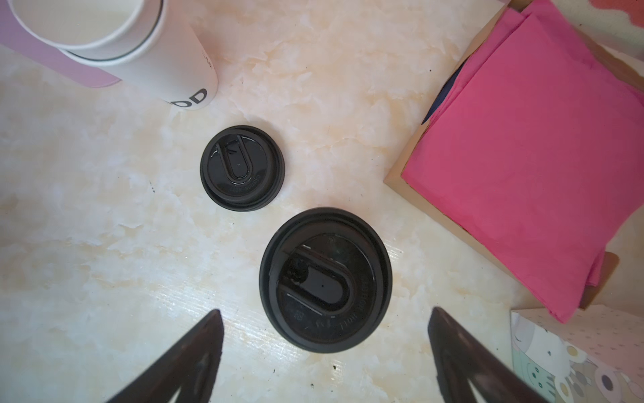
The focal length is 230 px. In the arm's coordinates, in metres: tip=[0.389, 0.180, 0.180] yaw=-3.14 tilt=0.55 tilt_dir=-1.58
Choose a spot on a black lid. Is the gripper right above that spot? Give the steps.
Black lid: pixel (325, 270)
Spot straight below the gripper: (322, 286)
Offset right in the picture: about 0.002 m
Offset up in the picture: about 0.008 m
Picture right, in the arm's axes = (cos(yaw), sin(yaw)) = (cos(-3.14), sin(-3.14)) = (-1.000, -0.002)
Picture up, in the arm's axes = (-sin(yaw), cos(yaw)) = (0.002, -1.000)
Move = offset right * picture right + offset up * picture up = 0.002 * (-1.000, -0.002) + 0.008 * (0.002, -1.000) = (-0.002, -0.008) m
New position = tip + move = (0.389, 0.180) + (-0.002, -0.008) = (0.387, 0.172) m
Distance to move = sqrt((-0.002)^2 + (-0.008)^2) = 0.008 m
Lined up (within 0.02 m)? 0.008 < 0.02, so yes
